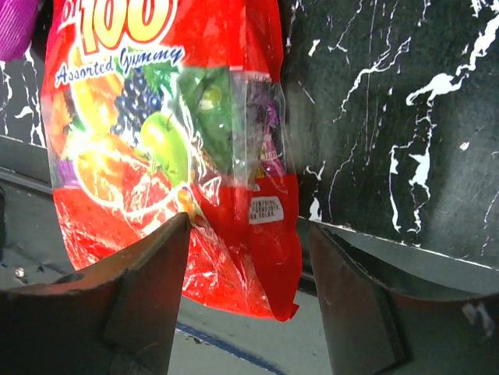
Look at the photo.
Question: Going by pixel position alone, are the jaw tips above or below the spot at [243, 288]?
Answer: above

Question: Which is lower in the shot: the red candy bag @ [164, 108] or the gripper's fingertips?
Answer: the gripper's fingertips

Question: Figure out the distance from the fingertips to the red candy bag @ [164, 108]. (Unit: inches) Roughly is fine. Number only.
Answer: 3

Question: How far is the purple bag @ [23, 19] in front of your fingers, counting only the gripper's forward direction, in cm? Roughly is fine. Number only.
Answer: 13

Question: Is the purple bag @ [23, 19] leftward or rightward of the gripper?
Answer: left

